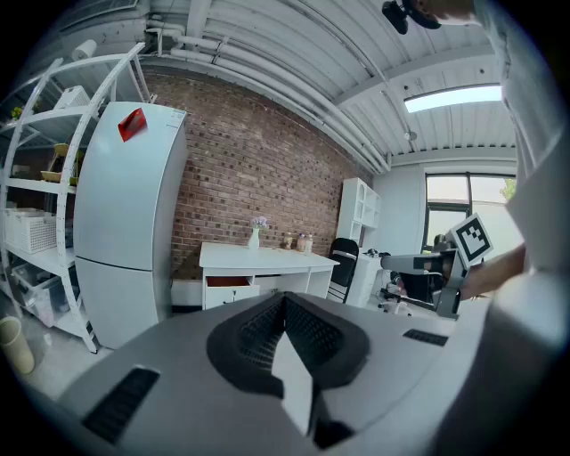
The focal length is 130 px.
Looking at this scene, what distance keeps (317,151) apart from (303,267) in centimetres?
161.5

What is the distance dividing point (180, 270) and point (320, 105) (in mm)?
2494

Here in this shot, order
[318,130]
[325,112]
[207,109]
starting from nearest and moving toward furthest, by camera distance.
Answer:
[207,109]
[325,112]
[318,130]

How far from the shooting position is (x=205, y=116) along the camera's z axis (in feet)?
3.299

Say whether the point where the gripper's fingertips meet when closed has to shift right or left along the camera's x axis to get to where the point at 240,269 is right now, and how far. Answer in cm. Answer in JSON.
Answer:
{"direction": "left", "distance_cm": 29.6}

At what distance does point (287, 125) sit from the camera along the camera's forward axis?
58.75 inches

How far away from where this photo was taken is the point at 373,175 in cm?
271.0

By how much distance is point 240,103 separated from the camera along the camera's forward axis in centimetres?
116.3

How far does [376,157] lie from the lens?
7.166ft

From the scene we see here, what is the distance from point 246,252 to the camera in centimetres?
110.5

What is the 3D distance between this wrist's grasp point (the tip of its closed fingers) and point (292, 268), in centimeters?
96.6

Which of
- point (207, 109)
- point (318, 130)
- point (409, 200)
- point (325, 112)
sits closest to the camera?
point (207, 109)

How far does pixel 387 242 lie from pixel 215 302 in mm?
2881

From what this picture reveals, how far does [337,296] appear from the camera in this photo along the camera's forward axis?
5.866ft

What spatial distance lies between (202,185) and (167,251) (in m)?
0.648

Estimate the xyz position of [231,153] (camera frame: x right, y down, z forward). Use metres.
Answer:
(-0.547, -0.728, 1.199)

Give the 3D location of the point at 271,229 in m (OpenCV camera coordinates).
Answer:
(-0.165, 0.037, 1.510)

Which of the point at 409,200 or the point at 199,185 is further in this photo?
the point at 409,200

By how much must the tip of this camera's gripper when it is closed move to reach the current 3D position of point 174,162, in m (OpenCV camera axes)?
(-0.679, -0.437, 0.516)

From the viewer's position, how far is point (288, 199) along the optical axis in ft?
5.217

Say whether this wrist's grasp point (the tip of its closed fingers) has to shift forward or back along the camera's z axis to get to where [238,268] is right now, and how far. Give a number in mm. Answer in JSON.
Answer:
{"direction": "forward", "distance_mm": 685}

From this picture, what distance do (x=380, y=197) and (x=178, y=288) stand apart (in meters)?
3.600

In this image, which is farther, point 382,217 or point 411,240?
point 382,217

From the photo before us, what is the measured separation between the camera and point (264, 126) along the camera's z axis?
1.337 meters

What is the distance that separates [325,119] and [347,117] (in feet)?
1.637

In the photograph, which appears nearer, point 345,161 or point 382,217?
point 345,161

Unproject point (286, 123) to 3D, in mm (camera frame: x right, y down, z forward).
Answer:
(8, -1324, 1483)
